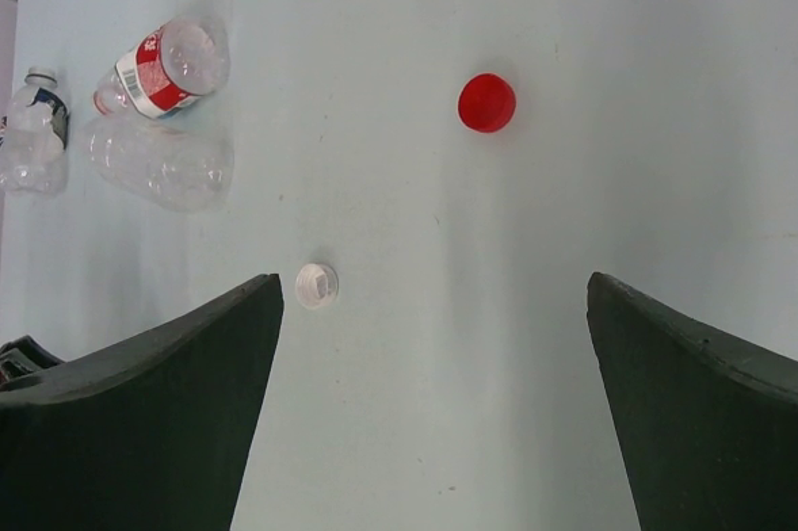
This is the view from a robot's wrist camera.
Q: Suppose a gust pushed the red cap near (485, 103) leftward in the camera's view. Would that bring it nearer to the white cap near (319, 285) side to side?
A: Yes.
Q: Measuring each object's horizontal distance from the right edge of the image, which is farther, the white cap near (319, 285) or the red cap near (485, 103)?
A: The white cap.
